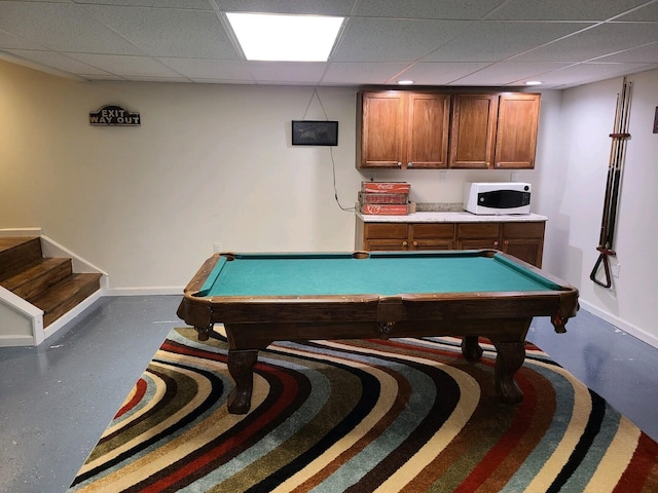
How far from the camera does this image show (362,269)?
291cm

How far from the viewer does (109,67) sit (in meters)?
3.73

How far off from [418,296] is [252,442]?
45.6 inches

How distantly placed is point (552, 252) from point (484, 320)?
3041mm

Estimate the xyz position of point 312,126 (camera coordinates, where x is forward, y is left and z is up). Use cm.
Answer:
(478, 18, 126)

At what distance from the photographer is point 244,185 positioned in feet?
16.0

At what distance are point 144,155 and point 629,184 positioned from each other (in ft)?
15.1

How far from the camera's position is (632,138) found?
389 cm

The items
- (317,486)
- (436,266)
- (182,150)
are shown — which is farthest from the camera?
(182,150)

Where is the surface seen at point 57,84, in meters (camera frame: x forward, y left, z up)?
(4.46, 2.68, 1.59)

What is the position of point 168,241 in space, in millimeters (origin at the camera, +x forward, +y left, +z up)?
(4906, 1741, 50)

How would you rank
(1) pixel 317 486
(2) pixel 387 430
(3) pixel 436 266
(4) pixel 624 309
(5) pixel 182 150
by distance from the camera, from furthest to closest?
(5) pixel 182 150
(4) pixel 624 309
(3) pixel 436 266
(2) pixel 387 430
(1) pixel 317 486

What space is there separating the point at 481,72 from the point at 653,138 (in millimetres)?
1475

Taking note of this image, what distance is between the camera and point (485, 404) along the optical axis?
8.99ft

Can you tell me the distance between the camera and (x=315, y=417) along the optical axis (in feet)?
8.57

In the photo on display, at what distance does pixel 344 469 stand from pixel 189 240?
338cm

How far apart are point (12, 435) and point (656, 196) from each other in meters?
4.73

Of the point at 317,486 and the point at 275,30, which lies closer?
the point at 317,486

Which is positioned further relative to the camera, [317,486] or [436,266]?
[436,266]

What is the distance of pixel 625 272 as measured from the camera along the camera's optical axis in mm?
3996

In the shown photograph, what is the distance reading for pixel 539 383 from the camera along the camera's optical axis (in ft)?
9.83

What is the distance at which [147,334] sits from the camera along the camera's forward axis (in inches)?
151

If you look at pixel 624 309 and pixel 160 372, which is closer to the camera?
pixel 160 372
